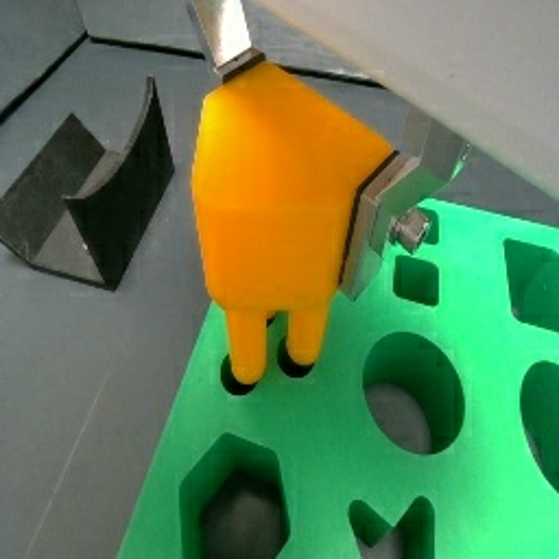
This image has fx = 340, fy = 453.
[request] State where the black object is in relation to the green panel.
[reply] The black object is on the grey surface, to the left of the green panel.
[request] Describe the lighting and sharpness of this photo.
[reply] The scene is fairly evenly lit, with a bright highlight near the top and a slightly soft, low-resolution look.
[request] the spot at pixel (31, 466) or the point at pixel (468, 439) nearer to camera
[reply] the point at pixel (468, 439)
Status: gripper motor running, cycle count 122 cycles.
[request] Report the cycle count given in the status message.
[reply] 122 cycles
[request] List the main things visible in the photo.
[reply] An orange block with two prongs, metal gripper jaws, a green panel with shaped holes, and a black curved-sided object on a grey surface are visible.
